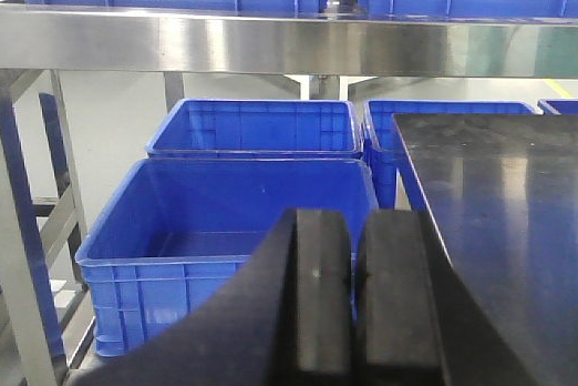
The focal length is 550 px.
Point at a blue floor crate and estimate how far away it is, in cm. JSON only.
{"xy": [183, 222], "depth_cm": 106.5}
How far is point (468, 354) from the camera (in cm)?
7.4
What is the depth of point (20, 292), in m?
0.660
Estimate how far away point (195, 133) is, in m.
1.346
